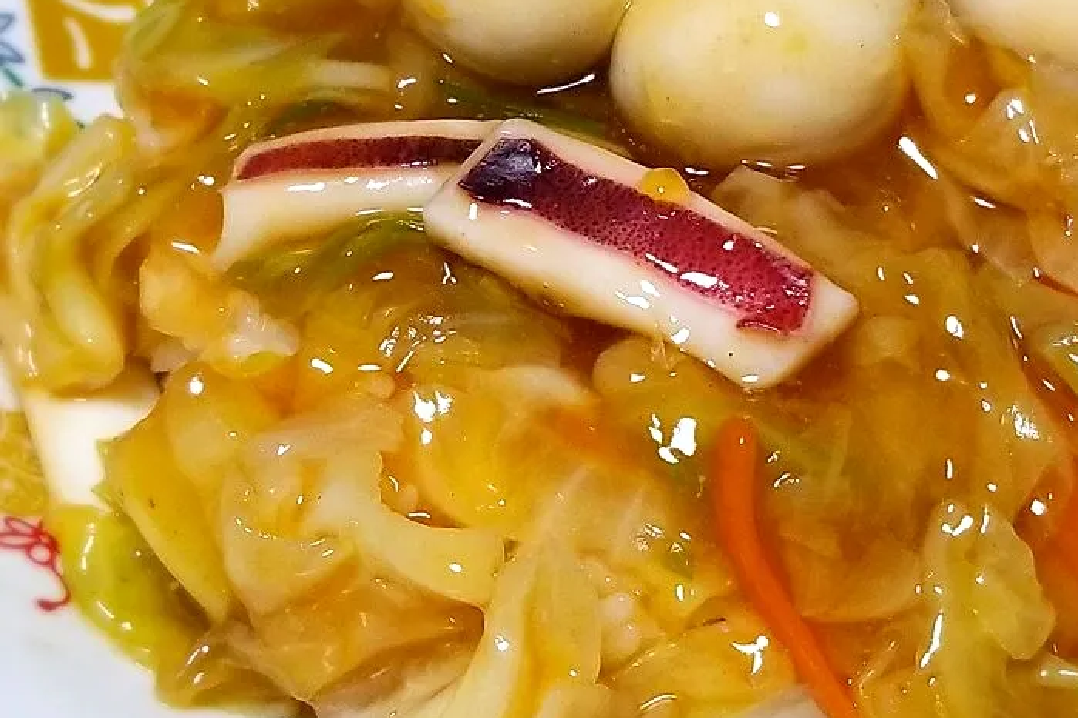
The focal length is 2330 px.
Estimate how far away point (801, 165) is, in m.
0.254
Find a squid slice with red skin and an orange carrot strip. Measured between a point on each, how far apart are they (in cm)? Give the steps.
Squid slice with red skin: pixel (636, 254), depth ≈ 24.1 cm
Orange carrot strip: pixel (771, 575), depth ≈ 23.7 cm
Offset across the image ≈ 3.6 cm
Depth offset = 24.1 − 23.7 = 0.4 cm
Straight-line distance = √(offset across the image² + depth offset²) = √(3.6² + 0.4²) = 3.6 cm
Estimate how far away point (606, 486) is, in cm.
23.9
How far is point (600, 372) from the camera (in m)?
0.243
